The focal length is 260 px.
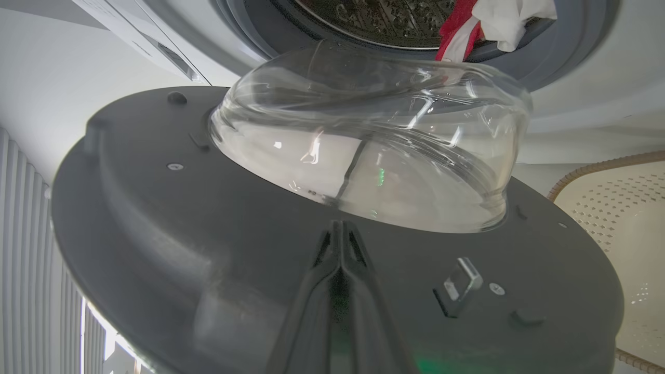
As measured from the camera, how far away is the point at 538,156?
42.9cm

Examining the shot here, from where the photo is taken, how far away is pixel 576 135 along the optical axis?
320 millimetres

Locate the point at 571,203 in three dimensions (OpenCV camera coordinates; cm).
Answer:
(38.3, -0.7, 39.8)

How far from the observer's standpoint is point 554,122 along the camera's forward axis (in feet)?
1.027

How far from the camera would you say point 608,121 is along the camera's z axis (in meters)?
0.269

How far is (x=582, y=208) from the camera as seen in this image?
38.9cm

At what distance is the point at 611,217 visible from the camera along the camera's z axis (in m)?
0.379

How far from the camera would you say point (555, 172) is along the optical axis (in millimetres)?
475

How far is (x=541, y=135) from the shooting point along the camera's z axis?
35.2cm

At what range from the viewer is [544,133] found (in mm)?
346
